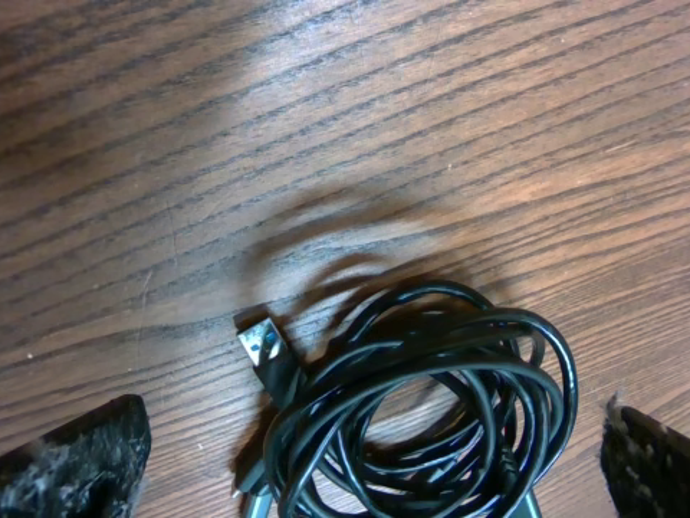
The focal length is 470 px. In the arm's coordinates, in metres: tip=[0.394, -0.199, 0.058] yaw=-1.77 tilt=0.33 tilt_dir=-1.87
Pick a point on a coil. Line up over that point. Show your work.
Coil: at (423, 410)
Going straight down, the gripper lands at: (313, 272)
Gap right in the image: about 0.044 m
Gap up in the image: about -0.078 m
Image right, in the arm's axes = (cos(yaw), sin(yaw)) = (cos(-1.77), sin(-1.77)) = (-0.198, -0.980)
Image up, in the arm's axes = (-sin(yaw), cos(yaw)) = (0.980, -0.198)
Move = gap right * image right + gap up * image up = 0.044 * (-0.198, -0.980) + (-0.078) * (0.980, -0.198) = (-0.085, -0.028) m
New position = tip + move = (0.394, -0.199) + (-0.085, -0.028) = (0.309, -0.227) m
Distance to move = sqrt((-0.085)^2 + (-0.028)^2) = 0.089 m
Lined up before moving (within 0.02 m)? 0.089 >= 0.02, so no
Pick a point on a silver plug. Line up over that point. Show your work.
Silver plug: at (259, 341)
Going straight down, the gripper lands at: (313, 272)
Gap right in the image: about -0.020 m
Gap up in the image: about -0.018 m
Image right, in the arm's axes = (cos(yaw), sin(yaw)) = (cos(-1.77), sin(-1.77)) = (-0.198, -0.980)
Image up, in the arm's axes = (-sin(yaw), cos(yaw)) = (0.980, -0.198)
Move = gap right * image right + gap up * image up = -0.020 * (-0.198, -0.980) + (-0.018) * (0.980, -0.198) = (-0.014, 0.023) m
New position = tip + move = (0.394, -0.199) + (-0.014, 0.023) = (0.380, -0.176) m
Distance to move = sqrt((-0.014)^2 + 0.023^2) = 0.027 m
Lined up before moving (within 0.02 m)? 0.027 >= 0.02, so no
